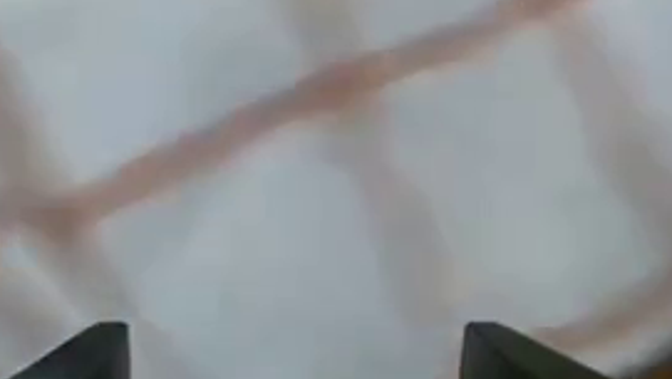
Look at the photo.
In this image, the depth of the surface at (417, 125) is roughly 206 mm.
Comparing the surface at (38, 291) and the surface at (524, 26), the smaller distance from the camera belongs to the surface at (38, 291).
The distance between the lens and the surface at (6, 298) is 176 mm.
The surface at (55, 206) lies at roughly 178 mm from the camera.
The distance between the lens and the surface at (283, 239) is 194 mm.
